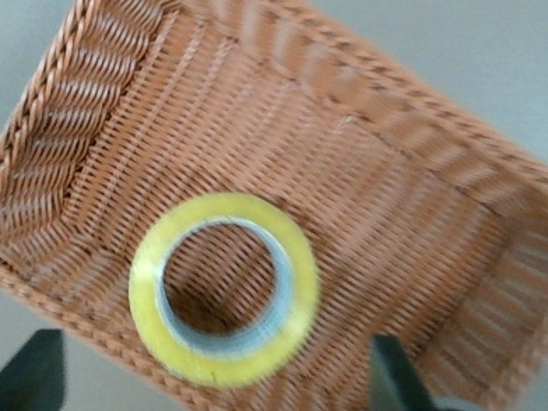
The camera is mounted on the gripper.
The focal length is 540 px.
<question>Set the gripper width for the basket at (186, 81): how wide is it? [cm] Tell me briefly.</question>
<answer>Maybe 29.4 centimetres.</answer>
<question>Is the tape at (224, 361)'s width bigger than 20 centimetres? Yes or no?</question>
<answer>no</answer>
